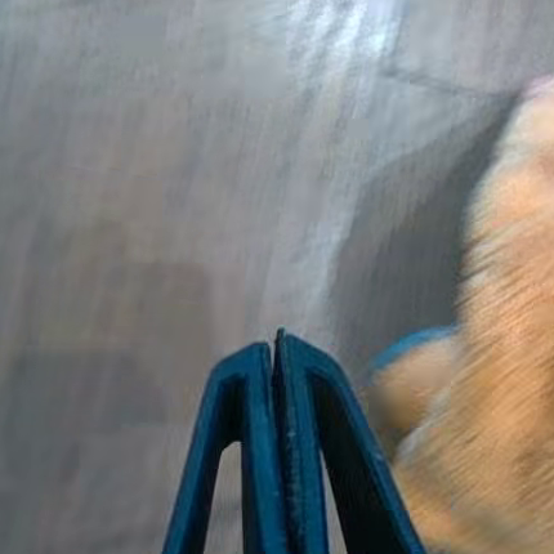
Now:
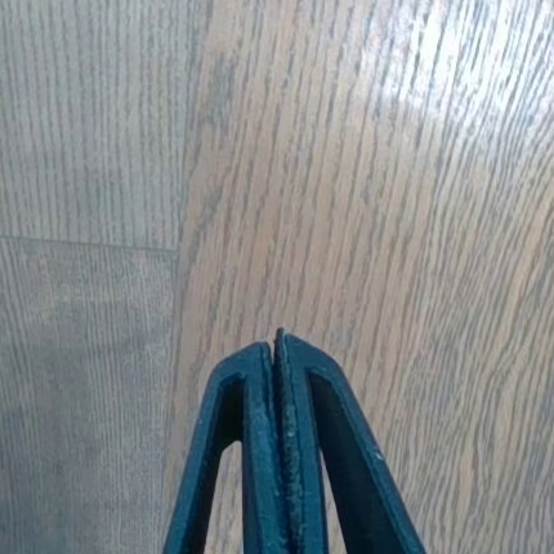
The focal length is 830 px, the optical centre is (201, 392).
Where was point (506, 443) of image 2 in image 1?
out of view
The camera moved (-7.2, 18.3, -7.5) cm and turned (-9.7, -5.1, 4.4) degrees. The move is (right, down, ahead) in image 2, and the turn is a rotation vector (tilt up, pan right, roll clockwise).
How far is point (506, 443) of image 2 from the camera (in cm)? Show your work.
Same point in image 1: out of view, so can't triangulate
Depth: about 46.2 cm
